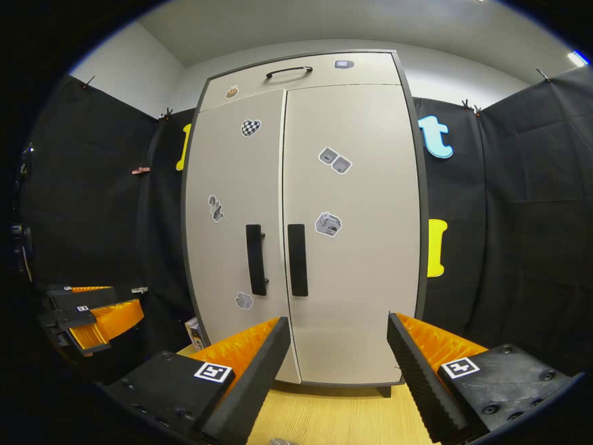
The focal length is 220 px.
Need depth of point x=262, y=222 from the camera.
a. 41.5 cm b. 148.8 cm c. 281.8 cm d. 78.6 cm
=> a.
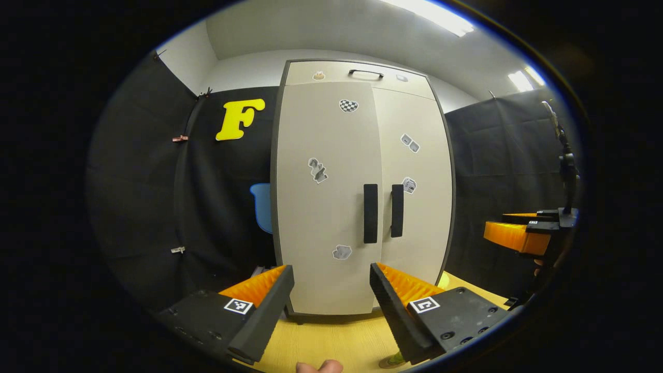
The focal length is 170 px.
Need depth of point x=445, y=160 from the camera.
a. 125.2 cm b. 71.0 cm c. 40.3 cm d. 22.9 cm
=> c.
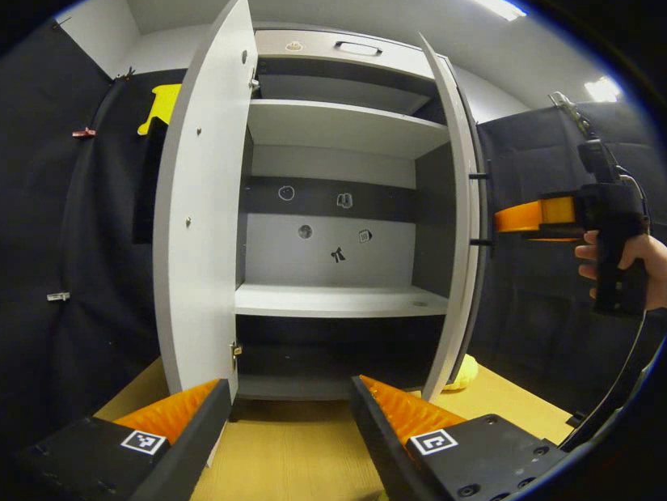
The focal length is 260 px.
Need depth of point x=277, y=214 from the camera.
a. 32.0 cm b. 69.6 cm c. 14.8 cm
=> b.
